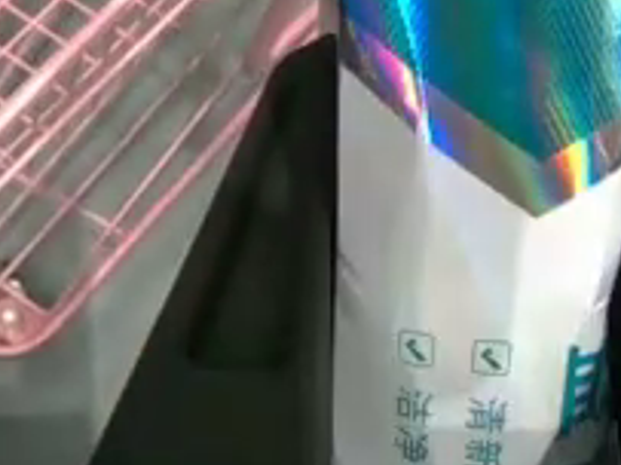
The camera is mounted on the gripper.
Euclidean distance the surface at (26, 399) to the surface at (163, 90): 38.1 cm
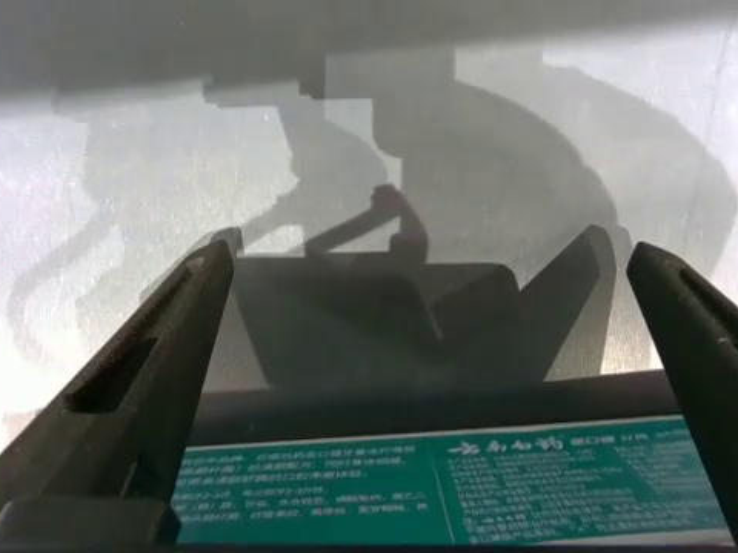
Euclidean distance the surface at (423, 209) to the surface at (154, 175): 7.6 cm
